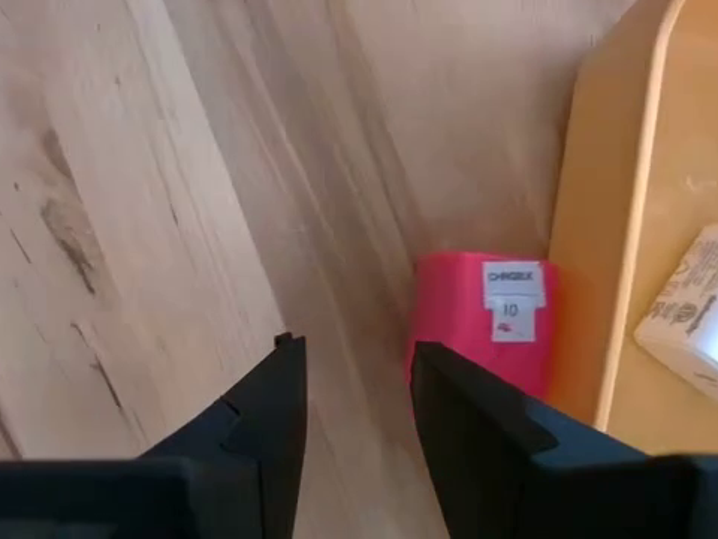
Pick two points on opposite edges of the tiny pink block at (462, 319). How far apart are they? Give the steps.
Actual size ≈ 3.9 cm
Endpoints: (413, 314), (554, 329)
Size in pixels = √((554 − 413)² + (329 − 314)²) = 142 px
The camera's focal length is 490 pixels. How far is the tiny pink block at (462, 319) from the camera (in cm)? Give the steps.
Depth = focal length × actual size ÷ size in pixels = 490 × 3.9 ÷ 142 = 13.5 cm
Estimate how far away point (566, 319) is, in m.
0.129
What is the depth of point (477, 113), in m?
0.152
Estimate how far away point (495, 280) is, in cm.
13.0
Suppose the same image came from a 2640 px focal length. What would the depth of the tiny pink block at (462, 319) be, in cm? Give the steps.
Depth = focal length × actual size ÷ size in pixels = 2640 × 3.9 ÷ 142 = 72.5 cm
